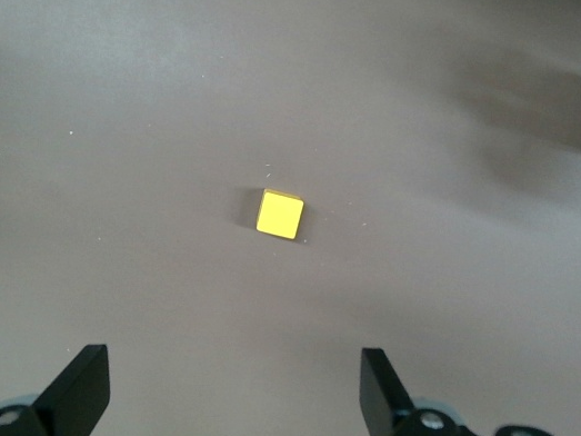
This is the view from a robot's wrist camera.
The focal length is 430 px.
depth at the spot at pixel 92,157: 55.7 centimetres.
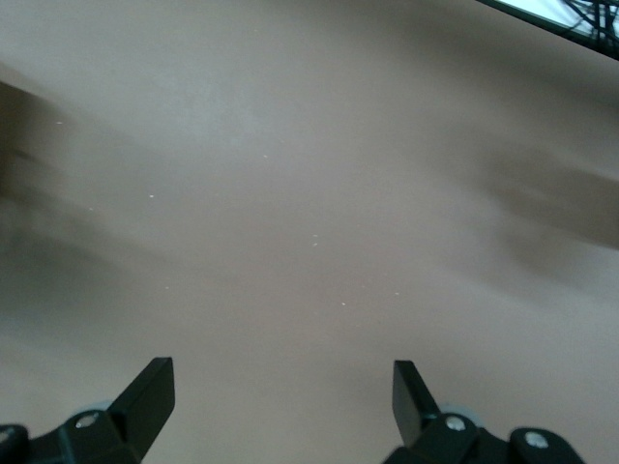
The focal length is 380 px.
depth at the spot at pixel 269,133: 57.0 centimetres.
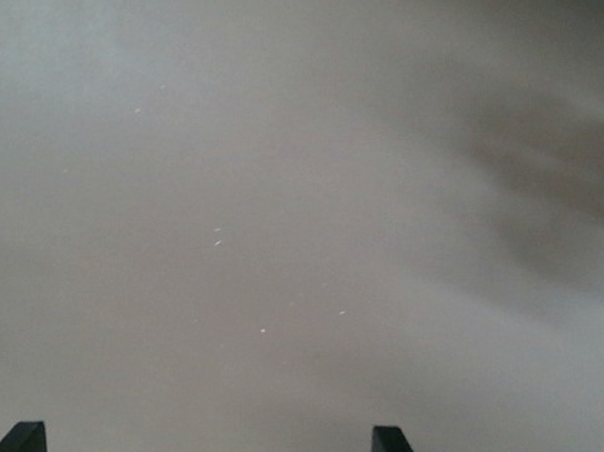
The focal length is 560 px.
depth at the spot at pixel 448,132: 57.1 centimetres.
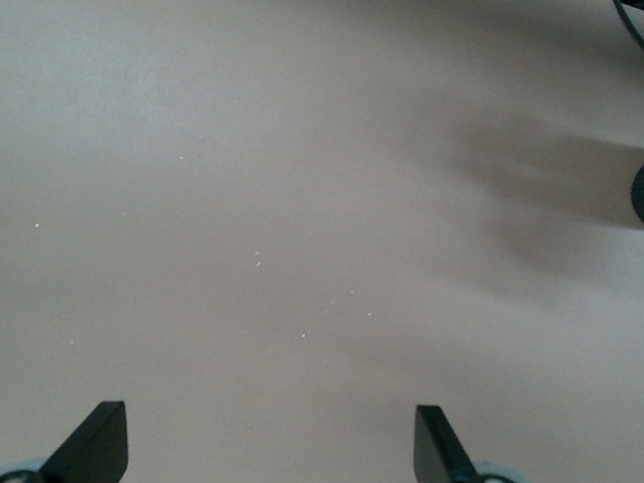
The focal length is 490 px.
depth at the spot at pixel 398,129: 58.1 centimetres.
